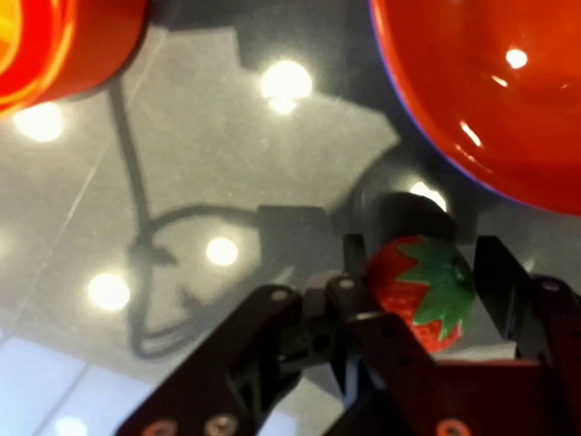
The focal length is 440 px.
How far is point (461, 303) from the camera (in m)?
0.15
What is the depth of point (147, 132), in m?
0.18
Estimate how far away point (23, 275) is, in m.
0.21
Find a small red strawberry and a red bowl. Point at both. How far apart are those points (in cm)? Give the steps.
Small red strawberry: at (422, 290), depth ≈ 14.9 cm
Red bowl: at (573, 109), depth ≈ 15.6 cm
Difference across the image ≈ 8.3 cm
Depth difference = 15.6 - 14.9 = 0.7 cm
Straight-line distance = √(difference across the image² + depth difference²) = √(8.3² + 0.7²) = 8.3 cm
